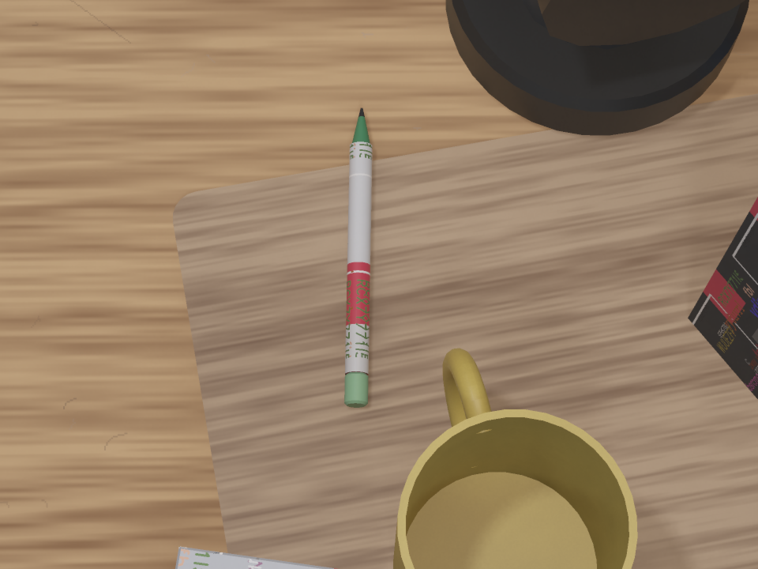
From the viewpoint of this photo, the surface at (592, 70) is 817 mm away.
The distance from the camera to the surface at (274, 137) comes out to 846 mm.
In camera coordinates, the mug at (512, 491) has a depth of 794 mm.
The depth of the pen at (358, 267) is 816 mm.
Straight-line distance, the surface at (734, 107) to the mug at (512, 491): 202 mm.
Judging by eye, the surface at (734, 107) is 850 mm from the camera.
